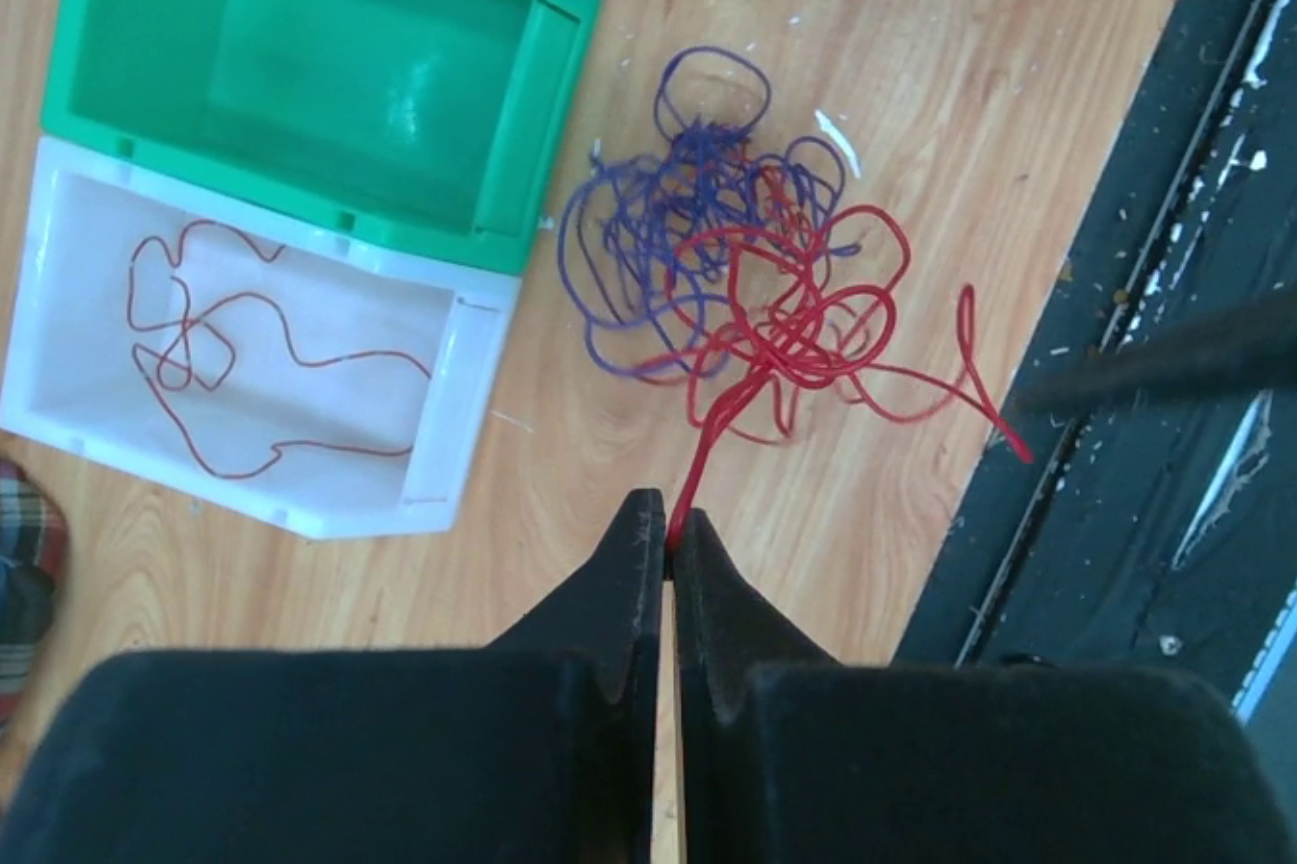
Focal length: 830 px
How far would I have to move to get from the green plastic bin seen at <326, 76> to the small white scrap seen at <824, 124> in a straight line?
A: 0.475 m
B: 1.004 m
C: 0.225 m
D: 0.106 m
Answer: C: 0.225 m
The white bin seen at <372, 301>: how wide?
A: 0.173 m
B: 0.119 m
C: 0.368 m
D: 0.253 m
Answer: B: 0.119 m
